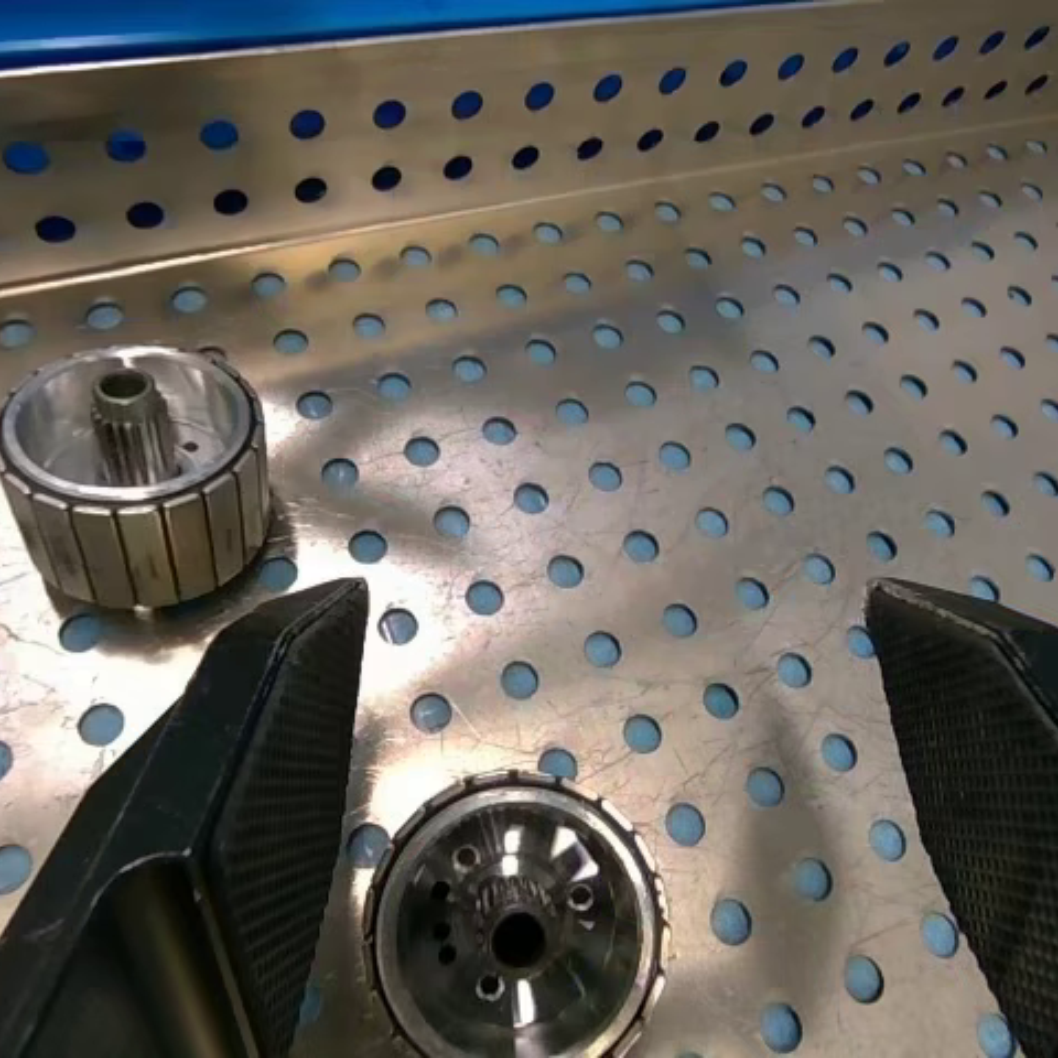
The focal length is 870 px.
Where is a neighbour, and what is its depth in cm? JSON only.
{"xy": [131, 477], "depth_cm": 12.2}
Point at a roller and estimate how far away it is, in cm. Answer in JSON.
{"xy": [514, 922], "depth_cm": 10.7}
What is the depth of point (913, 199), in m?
0.218
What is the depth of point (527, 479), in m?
0.157
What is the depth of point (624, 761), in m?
0.136
